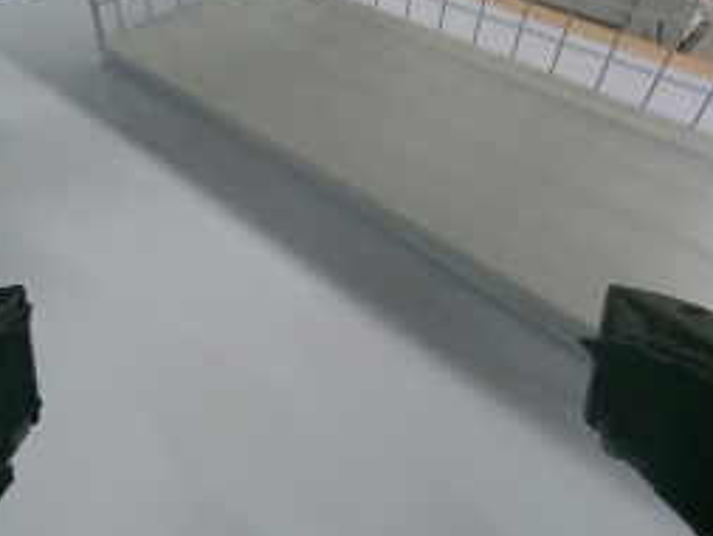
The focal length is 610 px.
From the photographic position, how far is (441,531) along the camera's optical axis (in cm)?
20.2

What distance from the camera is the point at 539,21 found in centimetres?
42.9

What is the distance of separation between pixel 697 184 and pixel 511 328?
120 millimetres

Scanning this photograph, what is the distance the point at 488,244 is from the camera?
270 millimetres

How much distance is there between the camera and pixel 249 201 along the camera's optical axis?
0.301m

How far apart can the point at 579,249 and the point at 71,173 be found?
0.812 feet

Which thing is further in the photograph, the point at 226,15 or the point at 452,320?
the point at 226,15

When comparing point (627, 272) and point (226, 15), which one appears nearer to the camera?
point (627, 272)

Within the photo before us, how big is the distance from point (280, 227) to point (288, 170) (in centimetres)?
4.1

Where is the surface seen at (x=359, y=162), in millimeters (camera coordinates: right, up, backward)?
(0, 51, -302)

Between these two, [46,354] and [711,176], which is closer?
[46,354]

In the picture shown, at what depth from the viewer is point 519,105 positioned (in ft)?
1.126

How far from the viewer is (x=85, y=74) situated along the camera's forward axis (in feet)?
1.215

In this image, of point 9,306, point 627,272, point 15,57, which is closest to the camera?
point 9,306

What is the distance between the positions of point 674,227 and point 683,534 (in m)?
0.130

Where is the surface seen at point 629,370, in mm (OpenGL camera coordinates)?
(36, -14, -88)

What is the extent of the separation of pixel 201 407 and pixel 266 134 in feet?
0.497

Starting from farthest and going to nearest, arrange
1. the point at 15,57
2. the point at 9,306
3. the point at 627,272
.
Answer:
1. the point at 15,57
2. the point at 627,272
3. the point at 9,306

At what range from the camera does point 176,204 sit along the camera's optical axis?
297 millimetres

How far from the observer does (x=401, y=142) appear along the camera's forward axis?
1.036 ft

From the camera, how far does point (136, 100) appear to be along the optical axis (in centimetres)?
35.4

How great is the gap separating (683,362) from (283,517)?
0.153 metres

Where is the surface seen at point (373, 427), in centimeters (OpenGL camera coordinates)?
(0.5, -5.8, -22.5)
